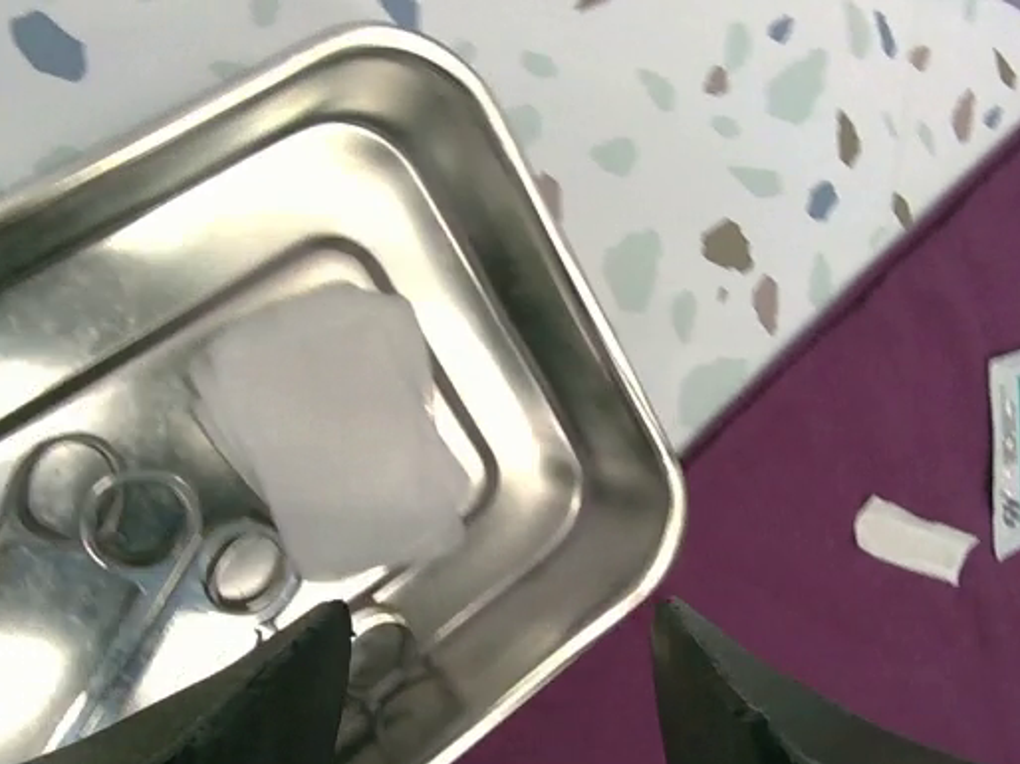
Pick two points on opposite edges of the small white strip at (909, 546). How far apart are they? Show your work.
True size ≈ 2.2 cm
Edges: (902, 566), (921, 518)
Apparent size = √((921 − 902)² + (566 − 518)²) = 52 px
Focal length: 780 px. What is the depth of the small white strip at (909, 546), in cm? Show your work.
Distance = focal length × true size / apparent size = 780 × 2.2 / 52 = 33.0 cm
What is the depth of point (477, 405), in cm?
23.7
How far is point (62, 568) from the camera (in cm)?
19.2
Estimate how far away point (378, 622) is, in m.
0.232
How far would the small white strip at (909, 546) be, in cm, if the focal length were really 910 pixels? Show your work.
Distance = focal length × true size / apparent size = 910 × 2.2 / 52 = 38.5 cm
